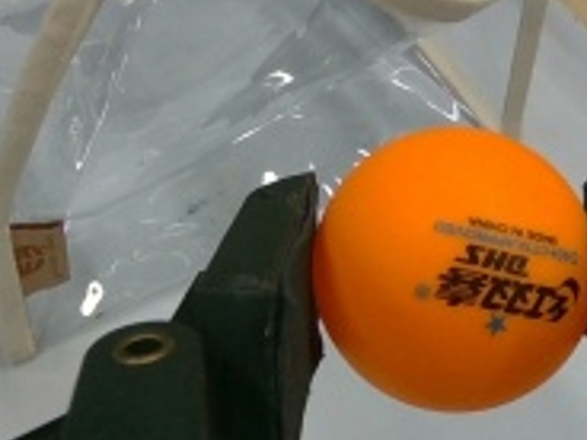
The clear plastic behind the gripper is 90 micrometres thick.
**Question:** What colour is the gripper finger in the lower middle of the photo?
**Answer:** Very dark green, almost black

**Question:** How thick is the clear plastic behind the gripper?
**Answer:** The clear plastic is 90 micrometres thick.

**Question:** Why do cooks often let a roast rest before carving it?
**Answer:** Resting helps the meat keep its juices when it is cut.

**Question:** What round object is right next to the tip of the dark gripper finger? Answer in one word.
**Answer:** Ball

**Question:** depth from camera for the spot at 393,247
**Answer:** 70 millimeters

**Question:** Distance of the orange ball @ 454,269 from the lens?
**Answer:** 67 millimeters

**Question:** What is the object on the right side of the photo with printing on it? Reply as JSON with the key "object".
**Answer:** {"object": "table tennis ball"}

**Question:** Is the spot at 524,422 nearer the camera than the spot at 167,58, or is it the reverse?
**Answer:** the spot at 524,422

